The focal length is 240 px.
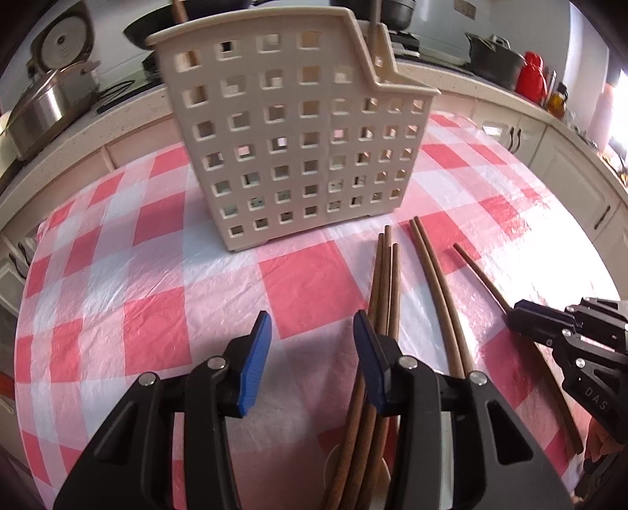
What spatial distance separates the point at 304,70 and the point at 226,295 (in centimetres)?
13.8

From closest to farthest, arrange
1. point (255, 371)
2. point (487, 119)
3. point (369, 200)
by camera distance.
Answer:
point (255, 371) → point (369, 200) → point (487, 119)

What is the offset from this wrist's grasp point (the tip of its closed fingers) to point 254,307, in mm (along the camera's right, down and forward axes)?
(-36, -4, 16)

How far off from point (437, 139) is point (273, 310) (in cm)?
33.1

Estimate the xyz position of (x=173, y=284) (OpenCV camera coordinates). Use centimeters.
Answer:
(-10.2, 1.9, 15.5)

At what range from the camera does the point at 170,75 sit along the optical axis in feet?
0.213

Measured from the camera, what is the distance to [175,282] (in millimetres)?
156

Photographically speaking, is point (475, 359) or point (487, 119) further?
point (487, 119)

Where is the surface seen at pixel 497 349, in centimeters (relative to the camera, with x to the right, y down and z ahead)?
(12.8, 6.3, 12.3)

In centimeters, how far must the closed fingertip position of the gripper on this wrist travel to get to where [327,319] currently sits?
1.5

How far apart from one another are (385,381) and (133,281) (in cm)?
19.0

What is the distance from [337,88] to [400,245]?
12.0 cm

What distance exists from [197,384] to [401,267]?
0.475ft

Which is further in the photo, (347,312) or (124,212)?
(124,212)

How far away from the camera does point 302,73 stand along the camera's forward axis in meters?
0.086

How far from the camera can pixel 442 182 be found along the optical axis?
22.6 centimetres

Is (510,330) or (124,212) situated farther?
(124,212)

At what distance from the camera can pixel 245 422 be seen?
0.345ft

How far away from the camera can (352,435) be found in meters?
0.094

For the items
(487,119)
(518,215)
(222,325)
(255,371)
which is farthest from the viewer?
(487,119)

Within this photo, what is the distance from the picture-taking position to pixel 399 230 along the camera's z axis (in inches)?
7.22

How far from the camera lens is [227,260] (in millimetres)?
167

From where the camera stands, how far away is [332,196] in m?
0.157

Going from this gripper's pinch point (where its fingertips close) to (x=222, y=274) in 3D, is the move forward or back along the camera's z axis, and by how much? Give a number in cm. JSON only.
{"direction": "forward", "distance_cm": 3.0}

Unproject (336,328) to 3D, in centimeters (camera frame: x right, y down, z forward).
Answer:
(1.4, 4.1, 13.8)

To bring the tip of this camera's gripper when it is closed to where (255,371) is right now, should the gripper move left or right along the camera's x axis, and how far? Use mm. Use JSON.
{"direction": "left", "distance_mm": 21}

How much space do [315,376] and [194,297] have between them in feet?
0.310
